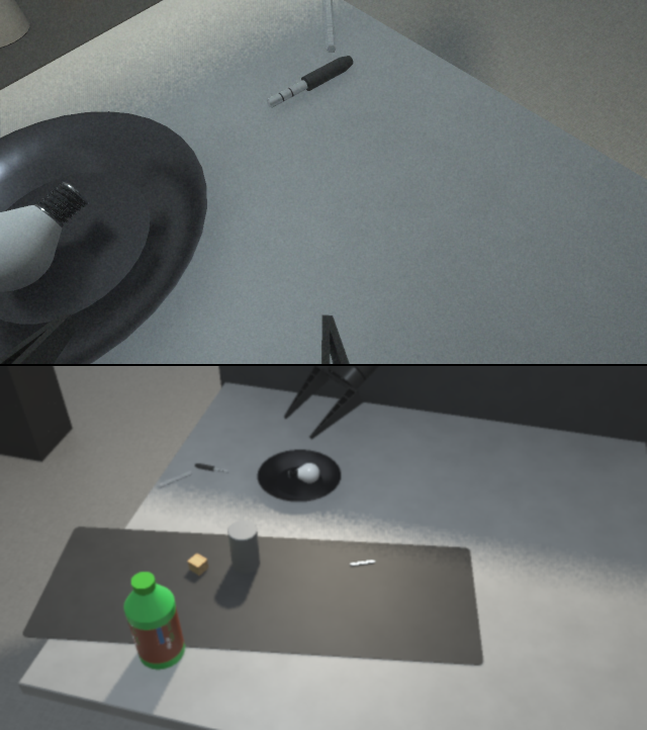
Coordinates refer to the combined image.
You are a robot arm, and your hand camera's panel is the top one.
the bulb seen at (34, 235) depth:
19.1 centimetres
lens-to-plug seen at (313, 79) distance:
27.9 centimetres
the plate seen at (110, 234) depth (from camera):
22.0 centimetres
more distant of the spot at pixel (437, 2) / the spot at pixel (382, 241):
The spot at pixel (437, 2)
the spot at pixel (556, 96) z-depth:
115.7 centimetres
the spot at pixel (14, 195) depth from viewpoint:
23.6 centimetres
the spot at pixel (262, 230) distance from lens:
22.3 centimetres
